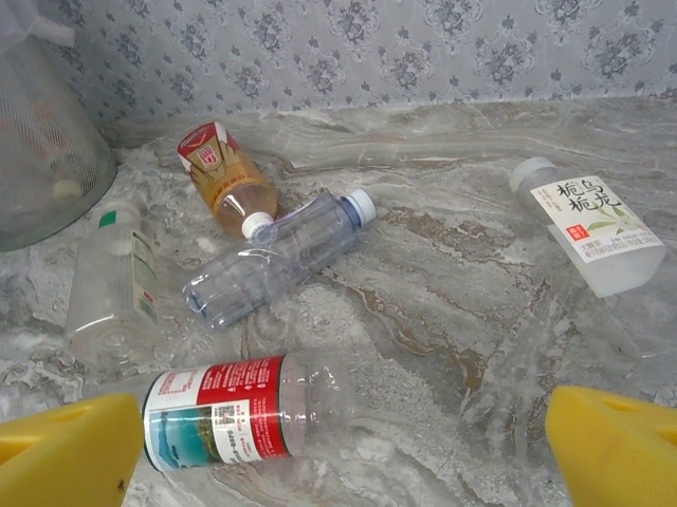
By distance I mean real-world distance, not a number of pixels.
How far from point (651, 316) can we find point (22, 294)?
595 mm

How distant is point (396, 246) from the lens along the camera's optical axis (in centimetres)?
38.3

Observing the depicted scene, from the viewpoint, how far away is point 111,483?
3.27 inches

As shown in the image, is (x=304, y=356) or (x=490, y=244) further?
(x=490, y=244)

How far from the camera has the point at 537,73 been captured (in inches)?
19.06

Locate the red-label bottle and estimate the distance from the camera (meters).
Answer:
(226, 407), 0.251 meters

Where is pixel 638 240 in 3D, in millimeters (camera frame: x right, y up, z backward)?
(201, 9, -276)

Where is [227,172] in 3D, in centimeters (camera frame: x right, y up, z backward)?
(-11.0, 8.0, -40.4)

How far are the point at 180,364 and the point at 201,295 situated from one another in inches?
2.66

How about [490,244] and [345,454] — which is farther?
[490,244]

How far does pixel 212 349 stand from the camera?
35.4 centimetres

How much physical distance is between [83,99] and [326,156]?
19.71 inches

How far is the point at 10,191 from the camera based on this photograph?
0.448 m

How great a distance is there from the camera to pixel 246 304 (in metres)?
0.356

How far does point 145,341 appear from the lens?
34.8cm

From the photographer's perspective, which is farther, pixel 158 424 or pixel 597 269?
pixel 597 269

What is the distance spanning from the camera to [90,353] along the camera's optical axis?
12.75 inches

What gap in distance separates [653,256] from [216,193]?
0.356m
